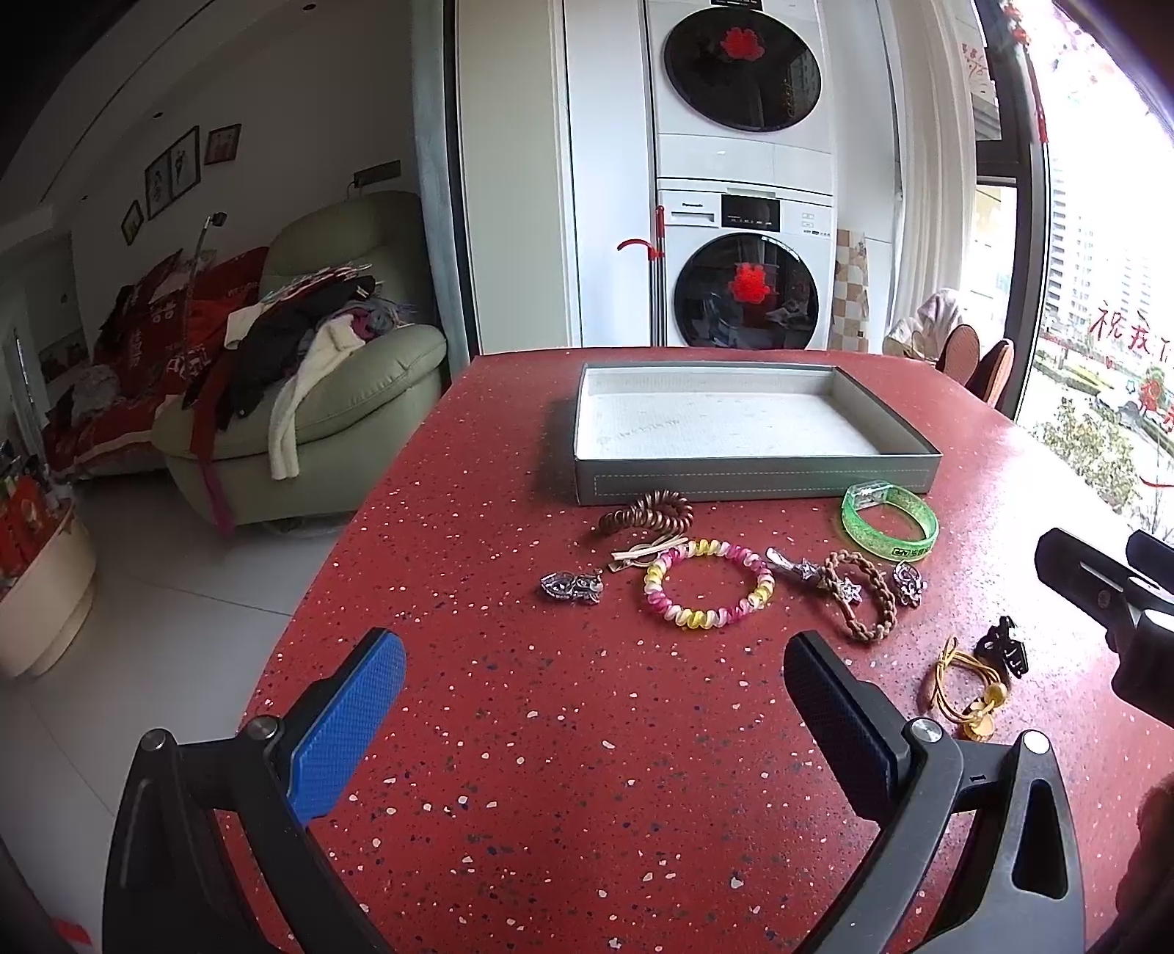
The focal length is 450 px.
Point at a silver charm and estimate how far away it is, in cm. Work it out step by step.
Pixel: (572, 588)
Edges: (538, 589), (603, 587)
Apparent span = √((603 - 538)² + (589 - 587)²) = 65 px
Real span ≈ 3.5 cm
Depth = focal length · real span / apparent span = 450 · 3.5 / 65 = 24.2 cm
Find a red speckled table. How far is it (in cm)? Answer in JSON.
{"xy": [513, 771], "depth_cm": 16.0}
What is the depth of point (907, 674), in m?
0.175
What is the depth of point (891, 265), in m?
1.293
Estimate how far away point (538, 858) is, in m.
0.128
